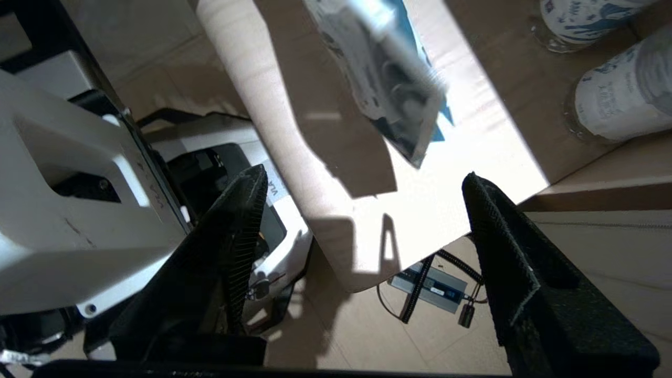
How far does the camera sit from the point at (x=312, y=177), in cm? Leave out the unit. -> 29.8
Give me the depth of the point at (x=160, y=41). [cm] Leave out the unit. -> 105.3
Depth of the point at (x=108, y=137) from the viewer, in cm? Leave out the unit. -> 34.3
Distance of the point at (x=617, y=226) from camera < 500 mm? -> yes
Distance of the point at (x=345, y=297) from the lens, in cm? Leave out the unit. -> 103.2
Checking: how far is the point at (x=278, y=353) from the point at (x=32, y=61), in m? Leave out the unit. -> 0.918
